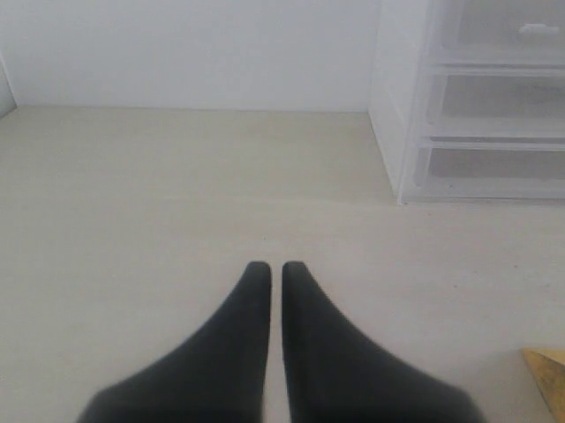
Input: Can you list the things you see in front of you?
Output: I can see two dark gripper fingers, a pale flat surface, a white wall, a whitish unit with stacked panels, and part of a yellowish-brown object.
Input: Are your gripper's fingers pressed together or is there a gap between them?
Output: There is a narrow gap between them.
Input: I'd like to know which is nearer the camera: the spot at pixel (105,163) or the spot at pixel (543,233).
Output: The spot at pixel (543,233)
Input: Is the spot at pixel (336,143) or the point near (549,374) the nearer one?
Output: The point near (549,374)
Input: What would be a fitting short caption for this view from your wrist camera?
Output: Gripper above a mostly bare surface
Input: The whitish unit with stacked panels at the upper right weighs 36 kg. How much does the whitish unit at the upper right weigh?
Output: It weighs 36 kg.
